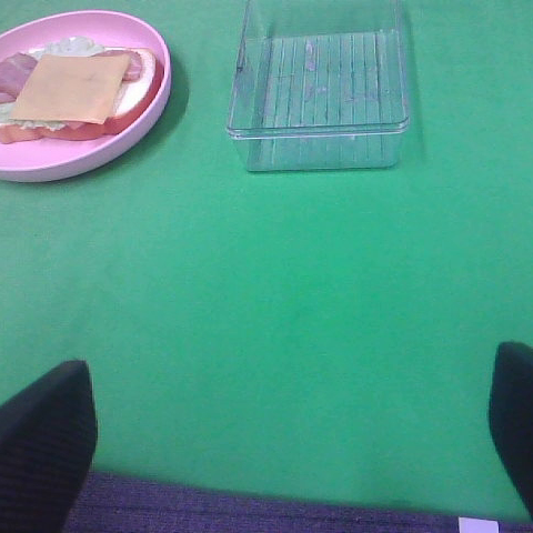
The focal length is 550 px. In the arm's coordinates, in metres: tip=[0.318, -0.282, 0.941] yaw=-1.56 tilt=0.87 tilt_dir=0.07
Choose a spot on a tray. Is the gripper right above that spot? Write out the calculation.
Tray: pixel (318, 134)
Where the gripper would land: (297, 489)
Error right in the picture ≈ 0.019 m
Error up in the picture ≈ 0.234 m
Picture right, in the arm's axes = (cos(yaw), sin(yaw)) = (cos(-1.56), sin(-1.56)) = (0.011, -1.000)
Picture up, in the arm's axes = (-sin(yaw), cos(yaw)) = (1.000, 0.011)
Move = error right × picture right + error up × picture up = 0.019 × (0.011, -1.000) + 0.234 × (1.000, 0.011) = (0.234, -0.016) m
Goal = tip + move = (0.318, -0.282) + (0.234, -0.016) = (0.552, -0.298) m
Distance to move = √(0.234² + (-0.016)²) = 0.235 m
Lined up (within 0.02 m)? 0.235 ≥ 0.02, so no
